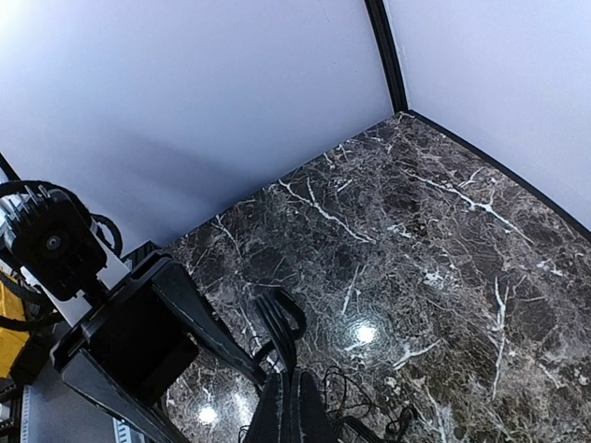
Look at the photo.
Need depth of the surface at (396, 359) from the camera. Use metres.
0.373 m
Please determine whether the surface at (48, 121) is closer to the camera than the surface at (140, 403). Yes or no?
no
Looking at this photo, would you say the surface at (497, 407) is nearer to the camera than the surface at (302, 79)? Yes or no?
yes
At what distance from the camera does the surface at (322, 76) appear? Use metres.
0.663 m
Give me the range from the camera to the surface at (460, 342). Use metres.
0.353 m
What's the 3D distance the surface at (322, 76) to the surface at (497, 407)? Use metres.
0.685 m
